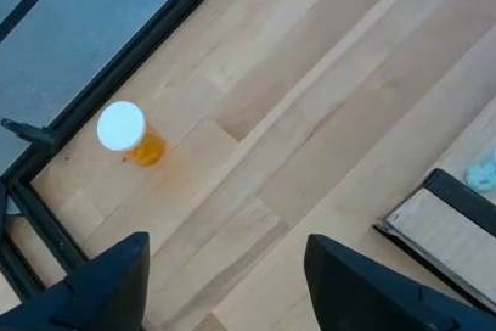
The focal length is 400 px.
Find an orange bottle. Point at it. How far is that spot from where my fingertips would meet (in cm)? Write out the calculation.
Where the fingertips would meet: at (229, 254), depth: about 11.0 cm
Orange bottle: at (129, 135), depth: about 34.6 cm
Ahead = object depth - fingertip depth = 34.6 - 11.0 = 23.6 cm
Right of the fingertips: about -6.6 cm
Down from the fingertips: about -6.3 cm
Total distance = sqrt(ahead^2 + right^2 + down^2) = sqrt(23.6^2 + (-6.6)^2 + (-6.3)^2) = 25.3 cm
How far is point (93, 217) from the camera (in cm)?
41.3
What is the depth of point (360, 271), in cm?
7.9
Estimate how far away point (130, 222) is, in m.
0.401
